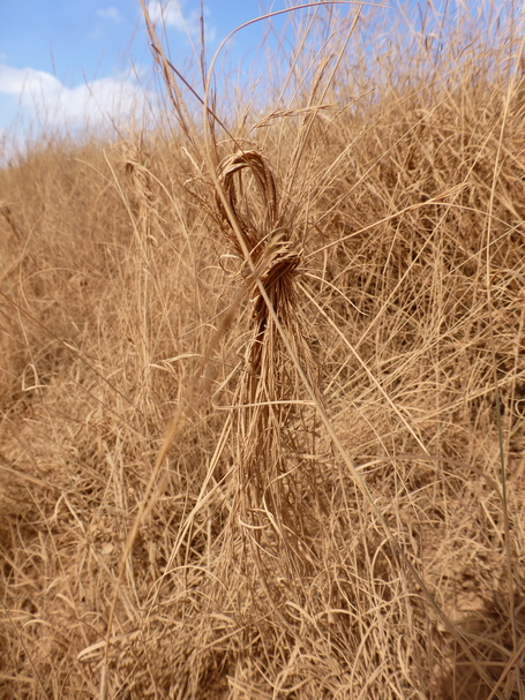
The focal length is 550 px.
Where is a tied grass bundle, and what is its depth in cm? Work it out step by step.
Pixel: (272, 339)
Endpoints: (148, 16), (295, 574)
Span in pixels = √((295 - 148)² + (574 - 16)²) = 577 px
Physical span ≈ 62.0 cm
Distance from the camera = focal length × physical span / span in pixels = 550 × 62.0 / 577 = 59.1 cm
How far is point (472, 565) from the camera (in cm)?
79.3
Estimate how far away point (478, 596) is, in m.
0.766
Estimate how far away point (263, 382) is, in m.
0.570
